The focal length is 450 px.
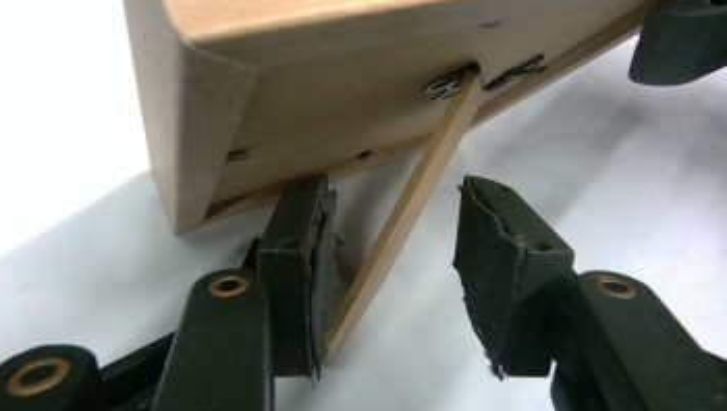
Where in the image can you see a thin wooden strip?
[401,225]

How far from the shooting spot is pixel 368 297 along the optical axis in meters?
0.120

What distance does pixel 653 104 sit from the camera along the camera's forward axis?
0.778 ft

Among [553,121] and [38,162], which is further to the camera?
[553,121]

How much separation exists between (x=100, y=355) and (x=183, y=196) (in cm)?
6.1

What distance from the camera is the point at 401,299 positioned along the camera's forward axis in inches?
5.71

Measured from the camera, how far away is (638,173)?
205 mm

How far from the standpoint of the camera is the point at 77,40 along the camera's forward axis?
0.178 m

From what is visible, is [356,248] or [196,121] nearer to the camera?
[196,121]

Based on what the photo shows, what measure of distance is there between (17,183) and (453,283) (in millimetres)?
146

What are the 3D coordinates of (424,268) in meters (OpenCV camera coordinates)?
(0.021, 0.021, 0.153)

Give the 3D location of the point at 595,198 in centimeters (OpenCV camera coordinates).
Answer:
(9.7, -0.3, 19.0)

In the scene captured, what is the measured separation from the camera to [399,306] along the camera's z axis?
14.4 centimetres

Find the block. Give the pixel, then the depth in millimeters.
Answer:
(349, 44), 50 millimeters

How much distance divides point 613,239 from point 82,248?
190mm

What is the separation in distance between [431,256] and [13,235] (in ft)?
0.430

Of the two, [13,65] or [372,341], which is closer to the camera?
[372,341]

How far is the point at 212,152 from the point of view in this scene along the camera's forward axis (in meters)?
0.070

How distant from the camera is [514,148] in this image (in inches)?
7.72
